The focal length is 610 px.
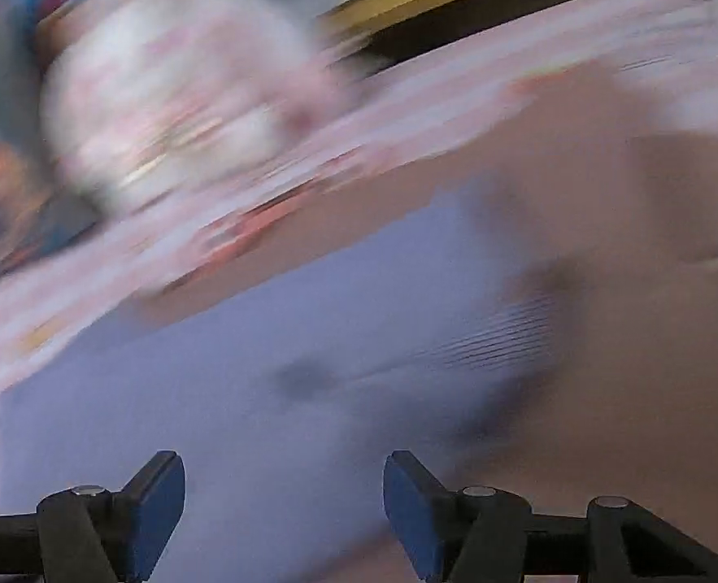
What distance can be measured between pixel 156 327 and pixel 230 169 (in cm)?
14.2

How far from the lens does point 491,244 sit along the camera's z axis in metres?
0.279

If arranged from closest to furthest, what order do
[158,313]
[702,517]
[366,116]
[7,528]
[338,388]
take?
[7,528], [702,517], [338,388], [158,313], [366,116]

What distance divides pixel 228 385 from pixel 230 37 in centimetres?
24.1

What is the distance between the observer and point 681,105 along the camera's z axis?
0.319 m

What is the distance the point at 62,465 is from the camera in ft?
1.005

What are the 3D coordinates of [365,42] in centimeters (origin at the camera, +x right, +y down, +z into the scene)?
(0.9, -20.5, 47.3)

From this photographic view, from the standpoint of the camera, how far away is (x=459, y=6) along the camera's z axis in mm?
476

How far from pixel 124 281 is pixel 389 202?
0.686 feet

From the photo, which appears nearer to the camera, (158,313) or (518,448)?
(518,448)

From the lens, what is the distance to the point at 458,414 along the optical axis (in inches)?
9.28

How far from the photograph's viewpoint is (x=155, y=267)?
41.9 cm

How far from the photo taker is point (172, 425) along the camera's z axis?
29.0cm

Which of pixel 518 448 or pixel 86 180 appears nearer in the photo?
pixel 518 448

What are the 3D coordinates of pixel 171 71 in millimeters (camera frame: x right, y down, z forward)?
(-126, -155, 389)

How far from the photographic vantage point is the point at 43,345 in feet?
1.361

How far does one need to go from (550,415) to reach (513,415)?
0.015 metres

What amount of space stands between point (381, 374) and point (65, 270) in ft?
1.126

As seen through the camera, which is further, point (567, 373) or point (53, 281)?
point (53, 281)

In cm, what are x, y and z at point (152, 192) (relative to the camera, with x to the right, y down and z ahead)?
(-16.3, -8.0, 46.0)

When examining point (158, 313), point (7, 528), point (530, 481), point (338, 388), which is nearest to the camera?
point (7, 528)

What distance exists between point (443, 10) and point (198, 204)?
0.865ft

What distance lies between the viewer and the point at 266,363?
291 millimetres
